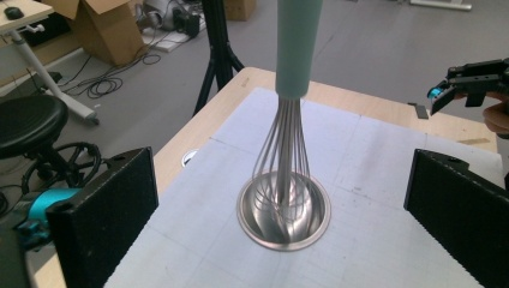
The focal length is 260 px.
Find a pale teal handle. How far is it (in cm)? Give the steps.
Pixel: (291, 25)
Endpoints: (278, 49), (313, 49)
Apparent span = 313 − 278 = 35 px
Physical span ≈ 3.0 cm
Depth = focal length × physical span / apparent span = 260 × 3.0 / 35 = 22.3 cm
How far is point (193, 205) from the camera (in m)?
0.429
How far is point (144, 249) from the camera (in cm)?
38.5
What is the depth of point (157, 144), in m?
1.409
